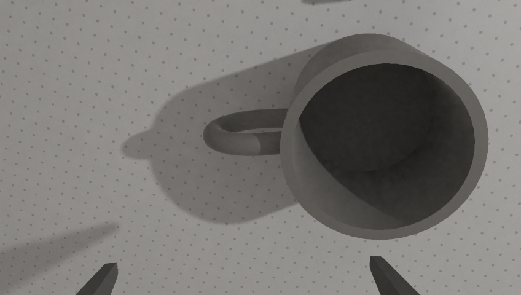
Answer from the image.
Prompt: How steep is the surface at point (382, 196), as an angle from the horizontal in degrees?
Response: About 90°

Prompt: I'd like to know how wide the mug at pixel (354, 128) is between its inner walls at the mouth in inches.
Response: About 2.7 in

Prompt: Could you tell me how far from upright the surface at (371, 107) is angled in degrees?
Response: About 90°

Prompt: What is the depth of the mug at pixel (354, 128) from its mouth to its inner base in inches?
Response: About 2.4 in

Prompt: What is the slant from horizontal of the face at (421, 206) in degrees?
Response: About 90°

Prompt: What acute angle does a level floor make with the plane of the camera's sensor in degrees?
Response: About 21°

